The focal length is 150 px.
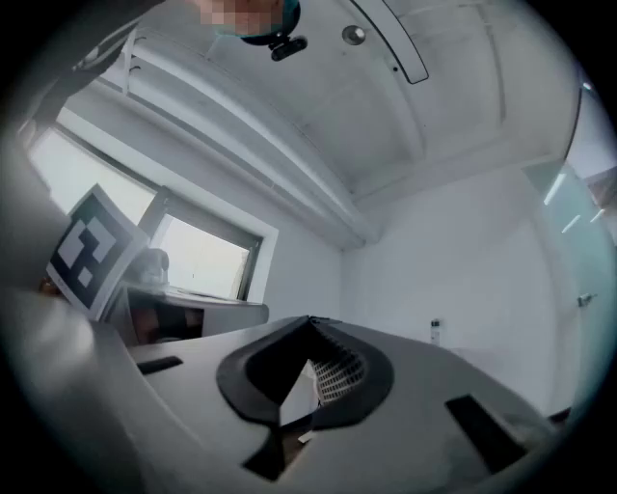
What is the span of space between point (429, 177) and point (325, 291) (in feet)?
6.404

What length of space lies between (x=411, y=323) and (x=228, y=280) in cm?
168.4

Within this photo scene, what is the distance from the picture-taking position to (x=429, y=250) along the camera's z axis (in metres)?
1.203

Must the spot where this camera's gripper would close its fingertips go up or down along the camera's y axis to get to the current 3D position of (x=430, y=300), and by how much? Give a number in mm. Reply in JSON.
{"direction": "down", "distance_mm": 455}

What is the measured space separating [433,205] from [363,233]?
2.911ft

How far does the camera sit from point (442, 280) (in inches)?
39.97

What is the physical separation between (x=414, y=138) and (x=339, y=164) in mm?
1229

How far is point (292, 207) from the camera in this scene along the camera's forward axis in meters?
1.363

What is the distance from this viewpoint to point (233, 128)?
29.93 inches

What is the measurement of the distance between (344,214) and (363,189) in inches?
50.35

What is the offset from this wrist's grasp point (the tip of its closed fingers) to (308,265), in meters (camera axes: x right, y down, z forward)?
(0.003, 0.168, 1.349)

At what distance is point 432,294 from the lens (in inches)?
40.82

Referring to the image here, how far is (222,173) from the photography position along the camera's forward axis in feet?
3.342

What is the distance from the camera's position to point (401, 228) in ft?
4.965

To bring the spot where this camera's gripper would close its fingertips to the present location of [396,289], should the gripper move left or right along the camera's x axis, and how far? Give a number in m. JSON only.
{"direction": "right", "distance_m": 0.884}

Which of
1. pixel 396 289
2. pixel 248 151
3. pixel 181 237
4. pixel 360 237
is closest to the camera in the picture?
pixel 248 151

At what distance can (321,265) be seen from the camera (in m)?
1.598

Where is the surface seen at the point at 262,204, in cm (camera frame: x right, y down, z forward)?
(-41.6, -35.7, 123.5)

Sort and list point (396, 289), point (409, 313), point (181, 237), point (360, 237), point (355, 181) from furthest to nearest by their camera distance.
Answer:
1. point (355, 181)
2. point (360, 237)
3. point (396, 289)
4. point (409, 313)
5. point (181, 237)

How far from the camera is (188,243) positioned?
98.9cm

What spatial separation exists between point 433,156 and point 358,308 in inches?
93.68

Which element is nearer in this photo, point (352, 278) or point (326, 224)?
point (326, 224)

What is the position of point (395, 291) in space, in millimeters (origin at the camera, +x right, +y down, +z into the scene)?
(867, 480, 1292)

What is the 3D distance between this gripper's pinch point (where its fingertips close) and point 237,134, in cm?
115.4

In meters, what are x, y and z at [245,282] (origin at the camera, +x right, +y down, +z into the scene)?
(-0.562, 0.335, 1.191)

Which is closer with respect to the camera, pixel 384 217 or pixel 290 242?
pixel 290 242
